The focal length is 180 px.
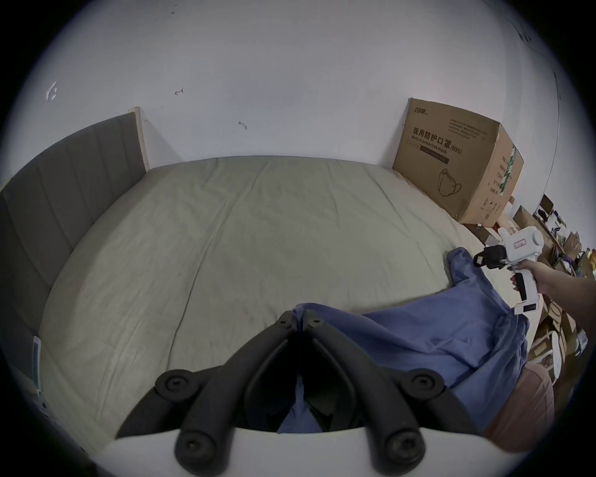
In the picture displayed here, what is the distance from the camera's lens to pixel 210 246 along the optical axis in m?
0.336

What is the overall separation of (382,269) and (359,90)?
0.923 metres

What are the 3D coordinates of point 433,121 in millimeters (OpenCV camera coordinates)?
(695, -606, 597)

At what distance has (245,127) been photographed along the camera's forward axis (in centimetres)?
74.3

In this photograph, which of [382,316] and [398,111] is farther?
[398,111]

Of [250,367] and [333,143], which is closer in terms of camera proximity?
[250,367]

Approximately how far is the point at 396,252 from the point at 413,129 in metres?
0.881

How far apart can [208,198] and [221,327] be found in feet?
1.291

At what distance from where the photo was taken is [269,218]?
423 mm

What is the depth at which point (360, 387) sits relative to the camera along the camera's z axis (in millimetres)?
43

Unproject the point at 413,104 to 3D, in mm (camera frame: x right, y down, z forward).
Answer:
(676, -789, 687)

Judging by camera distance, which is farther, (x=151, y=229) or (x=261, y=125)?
(x=261, y=125)

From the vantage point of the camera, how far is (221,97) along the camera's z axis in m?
0.612

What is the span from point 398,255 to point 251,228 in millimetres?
341

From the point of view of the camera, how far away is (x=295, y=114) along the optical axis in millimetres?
743

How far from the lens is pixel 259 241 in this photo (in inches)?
14.10

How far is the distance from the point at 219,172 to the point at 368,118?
2.717 ft

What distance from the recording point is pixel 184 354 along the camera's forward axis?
0.578ft

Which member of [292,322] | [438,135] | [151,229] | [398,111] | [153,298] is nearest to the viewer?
[292,322]

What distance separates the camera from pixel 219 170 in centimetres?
65.9

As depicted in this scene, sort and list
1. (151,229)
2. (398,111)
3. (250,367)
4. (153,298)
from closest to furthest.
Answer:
(250,367), (153,298), (151,229), (398,111)

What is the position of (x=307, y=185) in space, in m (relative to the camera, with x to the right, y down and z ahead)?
(0.033, -0.186, 0.589)

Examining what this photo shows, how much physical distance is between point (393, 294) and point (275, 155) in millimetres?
831
